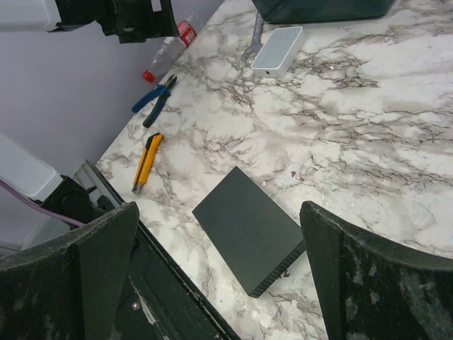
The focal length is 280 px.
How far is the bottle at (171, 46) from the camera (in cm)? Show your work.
Physical size ≈ 5.6 cm
Edges: (164, 40), (180, 54)
Apparent size = sqrt((180 - 164)^2 + (54 - 40)^2) = 21 px
Distance = focal length * physical size / apparent size = 280 * 5.6 / 21 = 74.7 cm
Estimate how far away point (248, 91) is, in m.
0.533
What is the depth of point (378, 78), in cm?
39.3
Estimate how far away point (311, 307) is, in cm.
30.0
